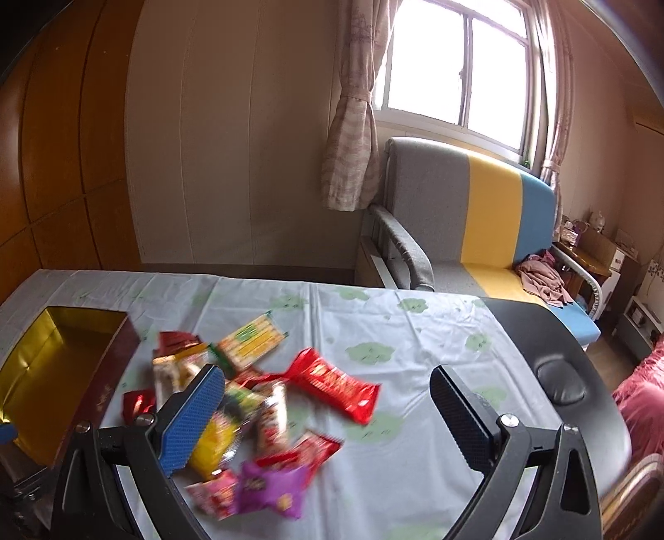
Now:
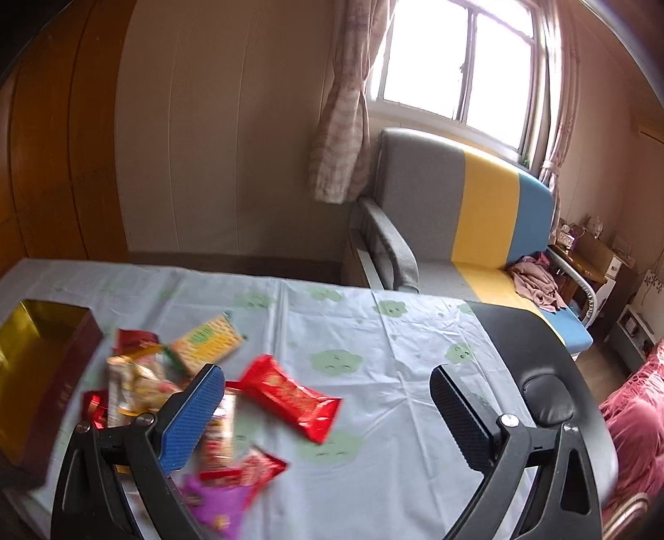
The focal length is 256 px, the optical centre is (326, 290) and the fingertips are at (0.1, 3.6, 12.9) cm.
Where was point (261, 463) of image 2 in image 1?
[315, 446]
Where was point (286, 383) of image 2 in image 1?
[330, 373]
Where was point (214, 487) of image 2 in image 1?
[274, 470]
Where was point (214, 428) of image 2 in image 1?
[269, 416]
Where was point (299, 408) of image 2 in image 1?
[343, 394]
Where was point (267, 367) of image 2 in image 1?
[312, 360]
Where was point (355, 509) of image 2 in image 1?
[402, 482]
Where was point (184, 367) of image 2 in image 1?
[231, 363]
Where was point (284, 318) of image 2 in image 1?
[319, 316]
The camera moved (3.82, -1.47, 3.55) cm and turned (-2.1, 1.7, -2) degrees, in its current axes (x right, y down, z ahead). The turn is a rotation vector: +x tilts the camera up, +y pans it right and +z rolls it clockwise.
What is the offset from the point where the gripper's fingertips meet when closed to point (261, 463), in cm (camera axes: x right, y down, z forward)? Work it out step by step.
Same point in image 1: (315, 446)
Lens distortion: too large to triangulate
Depth by eye ≈ 19.2 cm
Right of the camera ≈ -6.0 cm
Down from the camera ≈ 16.1 cm
Offset = (right, down, depth) − fingertips = (-6.0, 16.1, 19.2) − (0.1, 3.6, 12.9) = (-6.1, 12.5, 6.3) cm
Between the fingers? no
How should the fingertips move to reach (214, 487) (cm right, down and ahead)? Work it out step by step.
Same point in image 1: (274, 470)
Lens distortion: too large to triangulate
Depth by eye ≈ 15.7 cm
Right of the camera ≈ -9.8 cm
Down from the camera ≈ 17.1 cm
Offset = (right, down, depth) − fingertips = (-9.8, 17.1, 15.7) − (0.1, 3.6, 12.9) = (-9.9, 13.5, 2.8) cm
Between the fingers? no
